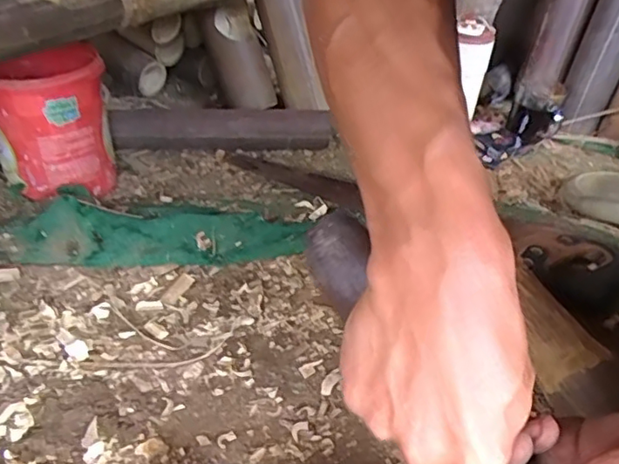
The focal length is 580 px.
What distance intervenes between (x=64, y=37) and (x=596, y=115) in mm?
814

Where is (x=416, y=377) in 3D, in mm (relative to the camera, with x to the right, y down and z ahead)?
(45, 61, 238)

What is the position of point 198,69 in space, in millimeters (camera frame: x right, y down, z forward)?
(-188, -271, 1001)

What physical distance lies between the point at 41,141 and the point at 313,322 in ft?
1.163

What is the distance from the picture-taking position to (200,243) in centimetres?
63.8

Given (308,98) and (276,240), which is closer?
(276,240)

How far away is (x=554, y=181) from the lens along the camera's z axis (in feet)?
2.819

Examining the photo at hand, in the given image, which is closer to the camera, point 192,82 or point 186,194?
point 186,194

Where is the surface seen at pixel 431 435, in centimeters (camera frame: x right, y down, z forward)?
(5.1, 8.6, 23.7)

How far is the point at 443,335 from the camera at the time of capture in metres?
0.233

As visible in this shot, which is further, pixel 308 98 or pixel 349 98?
pixel 308 98

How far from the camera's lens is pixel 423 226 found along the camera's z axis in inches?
9.60

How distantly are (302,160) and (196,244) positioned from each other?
0.898 feet

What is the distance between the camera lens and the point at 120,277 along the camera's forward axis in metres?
0.604

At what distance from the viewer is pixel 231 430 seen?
1.527 ft

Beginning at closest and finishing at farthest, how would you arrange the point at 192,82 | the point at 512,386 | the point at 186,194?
the point at 512,386, the point at 186,194, the point at 192,82

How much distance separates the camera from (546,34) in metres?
0.988

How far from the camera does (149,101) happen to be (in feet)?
3.089

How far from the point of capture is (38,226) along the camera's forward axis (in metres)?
0.608

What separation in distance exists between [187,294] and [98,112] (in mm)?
251

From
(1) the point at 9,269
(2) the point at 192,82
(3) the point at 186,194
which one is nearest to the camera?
(1) the point at 9,269

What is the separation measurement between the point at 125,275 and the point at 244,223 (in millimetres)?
146

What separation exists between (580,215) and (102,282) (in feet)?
2.013
